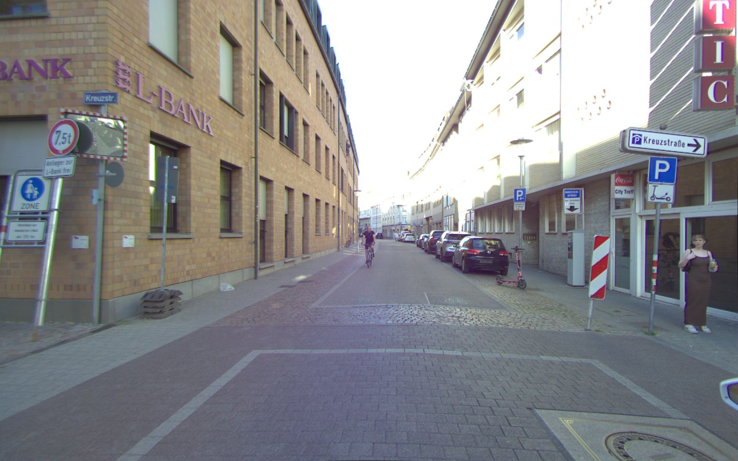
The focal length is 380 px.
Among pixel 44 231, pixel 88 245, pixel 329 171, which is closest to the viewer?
pixel 44 231

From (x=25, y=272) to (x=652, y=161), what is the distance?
10919 mm

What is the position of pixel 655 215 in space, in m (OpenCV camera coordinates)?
(6.63, -0.41, 8.83)

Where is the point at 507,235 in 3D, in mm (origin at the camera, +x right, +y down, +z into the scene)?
(7389, 133, 20580)

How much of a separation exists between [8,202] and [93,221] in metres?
1.11

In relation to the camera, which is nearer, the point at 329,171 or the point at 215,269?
the point at 215,269

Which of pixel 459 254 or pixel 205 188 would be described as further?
pixel 459 254

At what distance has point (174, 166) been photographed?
24.4ft

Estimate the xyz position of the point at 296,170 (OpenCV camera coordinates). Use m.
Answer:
(-3.75, -2.99, 18.82)

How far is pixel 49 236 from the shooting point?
6.58 metres

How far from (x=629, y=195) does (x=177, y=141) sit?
11221 mm

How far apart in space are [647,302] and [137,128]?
11.2m

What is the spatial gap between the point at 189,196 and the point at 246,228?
354 cm

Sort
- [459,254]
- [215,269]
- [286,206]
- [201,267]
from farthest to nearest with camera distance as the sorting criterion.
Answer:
[286,206] → [459,254] → [215,269] → [201,267]

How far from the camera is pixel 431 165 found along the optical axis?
2134 inches

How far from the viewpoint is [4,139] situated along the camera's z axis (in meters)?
7.06

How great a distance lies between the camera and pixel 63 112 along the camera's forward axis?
239 inches

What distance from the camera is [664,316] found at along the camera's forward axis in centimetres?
706

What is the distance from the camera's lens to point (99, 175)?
21.2 feet

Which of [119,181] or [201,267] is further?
[201,267]

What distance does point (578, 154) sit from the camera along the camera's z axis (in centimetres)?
1171

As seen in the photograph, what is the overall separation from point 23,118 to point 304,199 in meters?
14.4

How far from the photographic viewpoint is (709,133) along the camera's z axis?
6.33 metres
